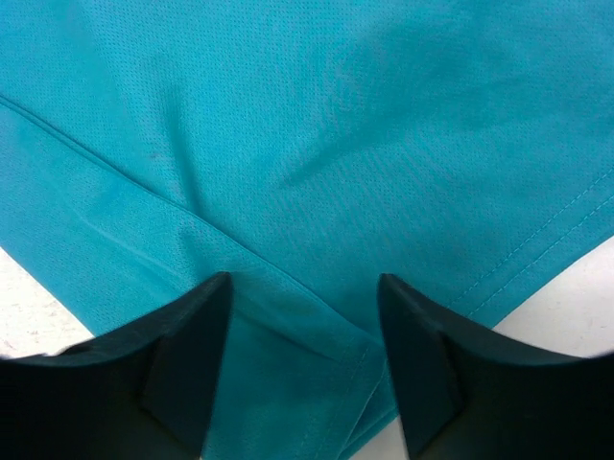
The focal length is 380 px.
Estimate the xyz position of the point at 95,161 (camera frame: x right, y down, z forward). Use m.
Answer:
(-0.092, -0.029, 0.164)

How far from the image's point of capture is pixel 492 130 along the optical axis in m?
0.153

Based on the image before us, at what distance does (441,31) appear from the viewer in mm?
147

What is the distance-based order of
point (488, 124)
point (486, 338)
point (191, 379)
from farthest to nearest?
point (488, 124) > point (191, 379) > point (486, 338)

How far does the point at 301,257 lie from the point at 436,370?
8.3 cm

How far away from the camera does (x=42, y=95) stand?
16.8 centimetres

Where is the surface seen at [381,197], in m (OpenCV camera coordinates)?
(0.031, -0.013, 0.154)

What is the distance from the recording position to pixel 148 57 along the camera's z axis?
0.523ft

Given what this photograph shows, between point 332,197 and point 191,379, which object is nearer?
point 191,379

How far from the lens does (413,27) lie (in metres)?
0.147

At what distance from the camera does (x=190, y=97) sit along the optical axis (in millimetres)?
161

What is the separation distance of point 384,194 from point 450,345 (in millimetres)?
87

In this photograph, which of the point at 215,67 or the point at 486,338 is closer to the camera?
the point at 486,338

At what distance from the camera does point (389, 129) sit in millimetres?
155

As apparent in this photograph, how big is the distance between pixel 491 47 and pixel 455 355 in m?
0.132

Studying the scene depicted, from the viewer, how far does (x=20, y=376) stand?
0.043 meters

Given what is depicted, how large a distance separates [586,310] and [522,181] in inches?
2.27

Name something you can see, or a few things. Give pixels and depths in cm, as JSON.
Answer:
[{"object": "teal shirt", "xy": [317, 144], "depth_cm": 15.3}]
